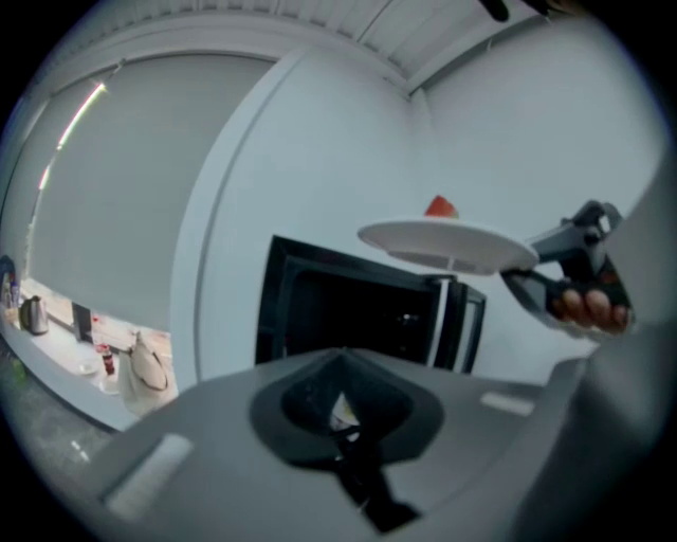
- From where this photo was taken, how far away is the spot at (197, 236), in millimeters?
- About 409mm from the camera.
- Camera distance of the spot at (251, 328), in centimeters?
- I'd say 48.8cm.
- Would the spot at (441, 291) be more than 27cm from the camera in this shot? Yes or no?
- Yes.
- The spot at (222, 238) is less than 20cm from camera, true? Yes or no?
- No.
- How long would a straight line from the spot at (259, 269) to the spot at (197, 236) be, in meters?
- Estimated: 0.239m.
